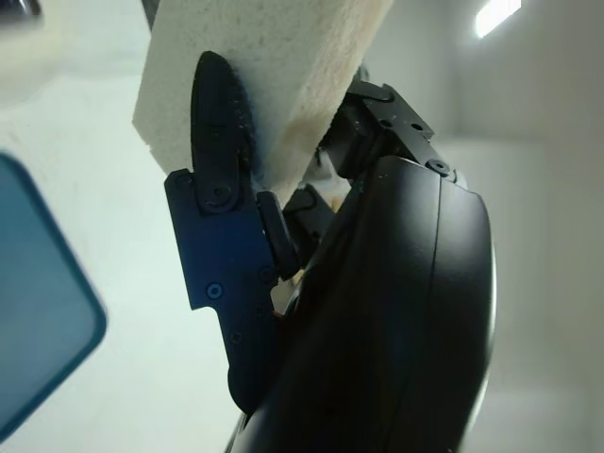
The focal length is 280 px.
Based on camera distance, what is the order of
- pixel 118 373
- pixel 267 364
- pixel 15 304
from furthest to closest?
pixel 118 373 > pixel 15 304 > pixel 267 364

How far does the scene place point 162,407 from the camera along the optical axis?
17.04 inches

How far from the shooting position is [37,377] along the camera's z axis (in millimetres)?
286

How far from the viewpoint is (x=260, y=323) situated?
0.225 feet

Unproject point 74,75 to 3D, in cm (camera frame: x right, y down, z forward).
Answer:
(-27.7, -18.6, 35.4)

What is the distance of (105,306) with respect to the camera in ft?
1.204

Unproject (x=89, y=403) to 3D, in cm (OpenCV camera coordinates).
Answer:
(-24.2, 21.7, 33.1)

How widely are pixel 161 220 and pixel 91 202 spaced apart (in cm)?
12.1

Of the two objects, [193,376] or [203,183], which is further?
[193,376]

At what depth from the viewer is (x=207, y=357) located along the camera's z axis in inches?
21.59

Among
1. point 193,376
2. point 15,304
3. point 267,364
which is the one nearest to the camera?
point 267,364

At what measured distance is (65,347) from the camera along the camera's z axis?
316mm

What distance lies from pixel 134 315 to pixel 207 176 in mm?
415

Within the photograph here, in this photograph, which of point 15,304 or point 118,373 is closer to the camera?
point 15,304

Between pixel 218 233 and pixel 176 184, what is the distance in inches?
0.70

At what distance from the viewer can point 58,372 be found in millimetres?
305

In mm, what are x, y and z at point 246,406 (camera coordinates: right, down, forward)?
(-10, 42, 65)

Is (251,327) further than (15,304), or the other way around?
(15,304)

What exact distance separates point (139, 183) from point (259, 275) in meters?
0.442

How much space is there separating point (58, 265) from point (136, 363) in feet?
0.583

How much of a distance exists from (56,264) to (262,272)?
0.359 meters

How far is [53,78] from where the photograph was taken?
1.079 feet

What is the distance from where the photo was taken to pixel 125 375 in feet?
1.252
